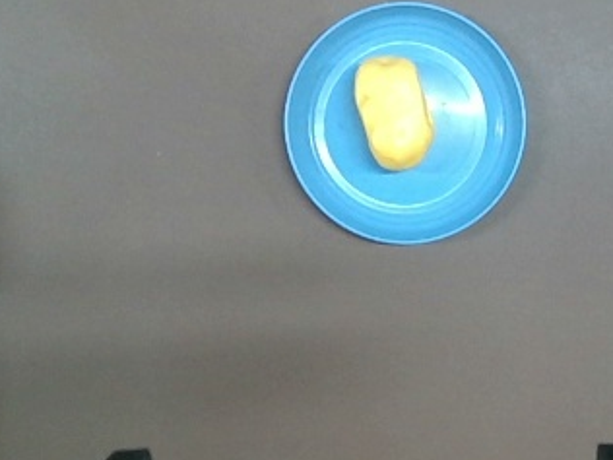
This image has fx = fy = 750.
Where along the depth axis is the point at (507,111), counting from the camera?
A) 41.1 cm B) 87.5 cm C) 127.8 cm D) 60.0 cm
Answer: D) 60.0 cm
Find out if the point at (278,321) is farther than 100 cm from the camera
A) No B) Yes
Answer: A) No
From the camera, how far is the point at (577,369)?
A) 269.6 cm B) 62.8 cm C) 130.1 cm D) 30.3 cm
Answer: B) 62.8 cm
i need the depth for the point at (548,328)
A) 107.2 cm B) 62.8 cm
Answer: B) 62.8 cm
Depth of the point at (255,98) from the viewer?
A) 109.2 cm B) 64.4 cm
Answer: B) 64.4 cm
How far away from the viewer does the point at (165,4) sit?
A) 194.1 cm B) 336.4 cm C) 112.0 cm D) 64.6 cm
Answer: D) 64.6 cm
the depth at the point at (130,352)?
A) 32.3 cm B) 67.8 cm
Answer: B) 67.8 cm
Give the 3D distance separating the point at (255,98) and the point at (278,321).
A) 9.4 cm B) 4.6 cm C) 2.3 cm D) 19.1 cm
Answer: D) 19.1 cm
